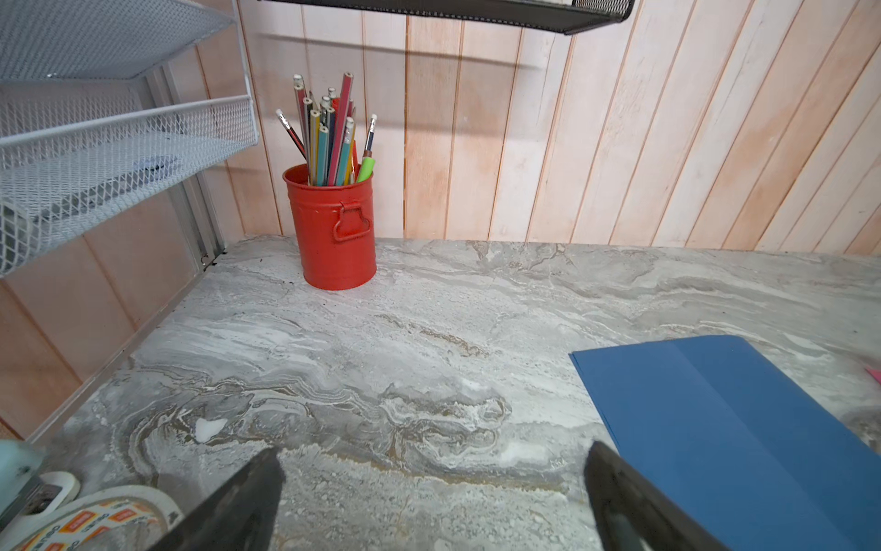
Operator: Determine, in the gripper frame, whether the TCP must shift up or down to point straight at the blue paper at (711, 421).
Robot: down
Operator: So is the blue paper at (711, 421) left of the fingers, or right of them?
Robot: right
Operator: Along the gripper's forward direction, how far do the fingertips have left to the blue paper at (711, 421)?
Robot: 10.7 cm
